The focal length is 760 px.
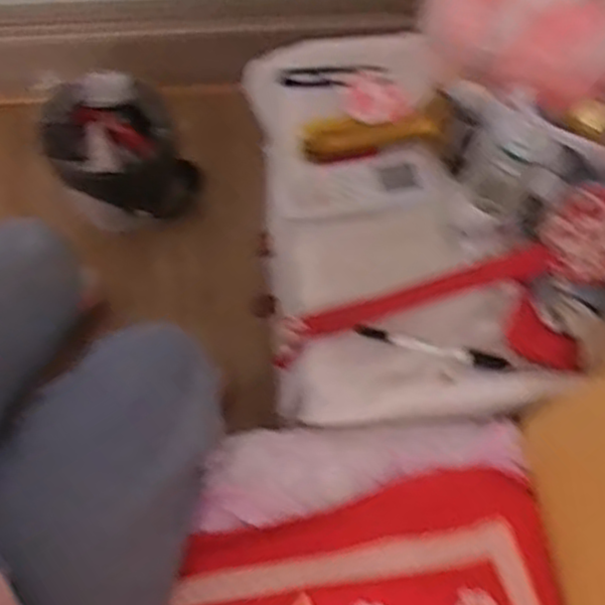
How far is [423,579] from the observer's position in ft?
1.994

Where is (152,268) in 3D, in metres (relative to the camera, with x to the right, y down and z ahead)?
(-0.261, -0.060, 1.313)

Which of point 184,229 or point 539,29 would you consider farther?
point 184,229

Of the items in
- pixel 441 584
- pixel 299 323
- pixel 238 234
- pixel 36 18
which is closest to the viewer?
pixel 441 584

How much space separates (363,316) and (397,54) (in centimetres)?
32.7

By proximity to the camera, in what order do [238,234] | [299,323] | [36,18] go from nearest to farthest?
[299,323] → [36,18] → [238,234]

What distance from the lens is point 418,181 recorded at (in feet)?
2.545

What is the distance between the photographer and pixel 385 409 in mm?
705

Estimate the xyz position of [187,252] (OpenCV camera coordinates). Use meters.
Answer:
(-0.201, -0.088, 1.321)

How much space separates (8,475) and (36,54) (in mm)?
832

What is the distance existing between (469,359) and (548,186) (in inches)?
6.89

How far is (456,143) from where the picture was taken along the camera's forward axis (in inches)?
30.41

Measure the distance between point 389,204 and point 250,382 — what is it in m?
0.615

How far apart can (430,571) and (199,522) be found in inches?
7.91

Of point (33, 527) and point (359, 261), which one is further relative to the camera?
point (359, 261)

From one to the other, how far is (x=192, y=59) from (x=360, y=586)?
0.970 metres

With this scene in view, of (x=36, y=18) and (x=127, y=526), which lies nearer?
(x=127, y=526)

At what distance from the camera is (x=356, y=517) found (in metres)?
0.647

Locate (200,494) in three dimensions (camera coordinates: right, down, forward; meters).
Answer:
(-0.091, 0.171, 0.684)

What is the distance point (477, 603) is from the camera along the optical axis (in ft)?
1.954

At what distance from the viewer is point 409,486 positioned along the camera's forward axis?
0.660 meters

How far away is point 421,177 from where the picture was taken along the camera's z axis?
2.542 ft

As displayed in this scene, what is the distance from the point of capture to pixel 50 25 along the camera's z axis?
1181 mm
